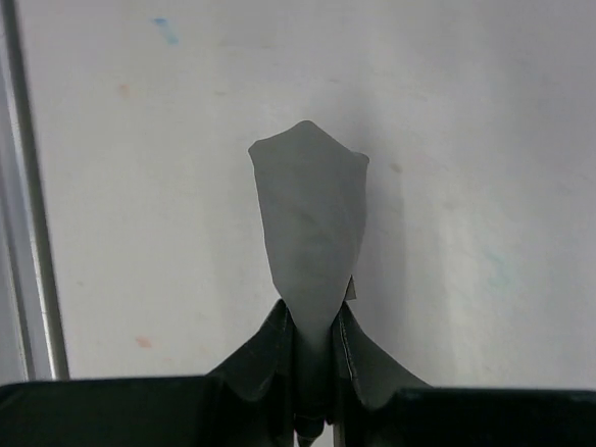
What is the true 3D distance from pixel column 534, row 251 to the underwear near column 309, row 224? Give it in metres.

About 0.117 m.

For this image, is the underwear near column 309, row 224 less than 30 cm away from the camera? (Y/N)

Y.

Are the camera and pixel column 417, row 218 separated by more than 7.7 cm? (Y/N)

Y.

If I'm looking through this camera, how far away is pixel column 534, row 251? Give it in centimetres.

About 17.4 cm.

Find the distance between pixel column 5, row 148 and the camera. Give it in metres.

About 0.230 m.

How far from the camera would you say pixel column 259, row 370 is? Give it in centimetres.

About 7.8 cm.

